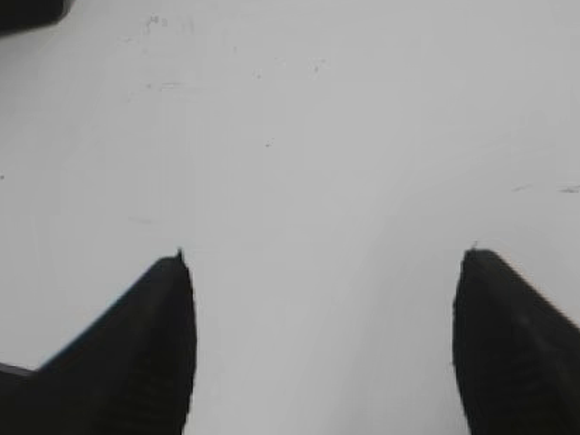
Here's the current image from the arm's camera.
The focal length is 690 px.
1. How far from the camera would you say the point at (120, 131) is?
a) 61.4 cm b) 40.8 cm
b) 40.8 cm
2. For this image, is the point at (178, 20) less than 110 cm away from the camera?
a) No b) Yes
b) Yes
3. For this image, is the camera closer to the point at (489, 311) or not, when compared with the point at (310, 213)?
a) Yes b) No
a) Yes
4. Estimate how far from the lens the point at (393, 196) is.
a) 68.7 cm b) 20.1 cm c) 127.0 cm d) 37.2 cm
d) 37.2 cm
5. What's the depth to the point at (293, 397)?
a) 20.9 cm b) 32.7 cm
b) 32.7 cm
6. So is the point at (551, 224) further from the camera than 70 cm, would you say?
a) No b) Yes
a) No
